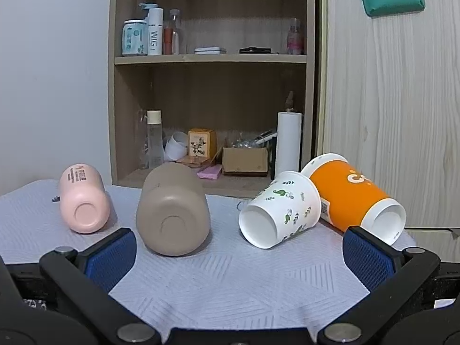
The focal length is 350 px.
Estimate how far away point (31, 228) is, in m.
0.375
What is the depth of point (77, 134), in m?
1.267
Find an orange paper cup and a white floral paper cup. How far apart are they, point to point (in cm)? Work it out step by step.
Orange paper cup: at (351, 200), depth ≈ 38.1 cm
White floral paper cup: at (288, 207), depth ≈ 36.8 cm
Offset in the image plane ≈ 7.4 cm
Depth offset = 38.1 − 36.8 = 1.3 cm
Total distance = √(offset in the image plane² + depth offset²) = √(7.4² + 1.3²) = 7.5 cm
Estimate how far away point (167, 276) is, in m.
0.309
